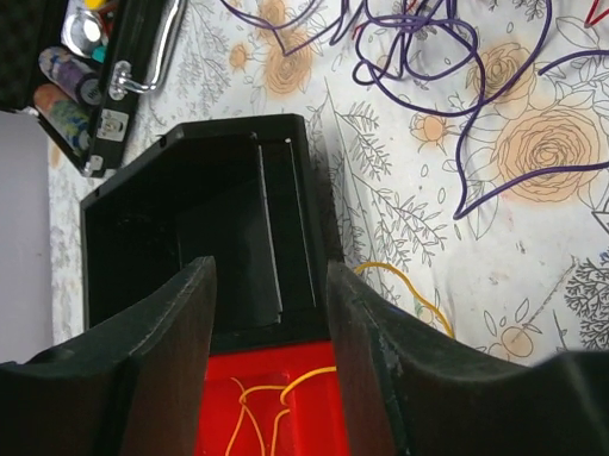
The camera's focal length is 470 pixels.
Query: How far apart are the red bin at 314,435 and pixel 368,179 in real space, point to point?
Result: around 5.1 in
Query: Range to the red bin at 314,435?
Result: around 8.6 in
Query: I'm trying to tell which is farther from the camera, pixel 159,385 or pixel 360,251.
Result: pixel 360,251
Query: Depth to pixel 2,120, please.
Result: around 24.2 in
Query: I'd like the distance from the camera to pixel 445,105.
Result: around 8.9 in
